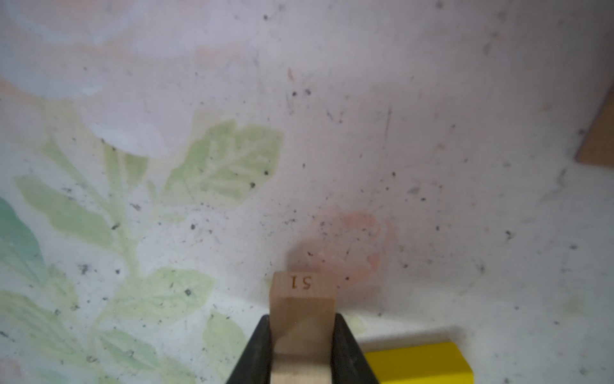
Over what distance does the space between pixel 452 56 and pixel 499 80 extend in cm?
1.8

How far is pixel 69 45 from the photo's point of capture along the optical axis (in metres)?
0.08

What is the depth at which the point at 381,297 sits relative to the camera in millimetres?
100

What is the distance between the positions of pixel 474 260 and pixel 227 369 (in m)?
0.13

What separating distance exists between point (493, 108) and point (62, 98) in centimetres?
16.1

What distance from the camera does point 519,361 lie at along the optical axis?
105 millimetres

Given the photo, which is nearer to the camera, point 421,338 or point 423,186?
point 423,186

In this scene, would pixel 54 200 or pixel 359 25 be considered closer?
pixel 359 25

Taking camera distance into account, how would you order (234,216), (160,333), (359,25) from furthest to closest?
(160,333) → (234,216) → (359,25)

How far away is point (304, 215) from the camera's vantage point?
0.298 ft

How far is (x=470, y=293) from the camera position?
9.6 cm

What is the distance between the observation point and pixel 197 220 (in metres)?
0.10

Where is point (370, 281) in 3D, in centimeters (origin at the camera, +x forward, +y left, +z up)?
(9.8, -3.1, -3.3)

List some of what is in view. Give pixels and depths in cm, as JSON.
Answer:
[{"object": "mat", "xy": [432, 132], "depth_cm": 7.9}, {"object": "yellow block", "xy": [419, 362], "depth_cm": 9.8}]

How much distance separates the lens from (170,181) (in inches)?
3.55

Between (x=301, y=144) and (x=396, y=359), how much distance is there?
0.336 feet

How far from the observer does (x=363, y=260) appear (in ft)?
0.31

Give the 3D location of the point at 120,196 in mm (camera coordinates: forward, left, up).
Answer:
(94, 79, 3)
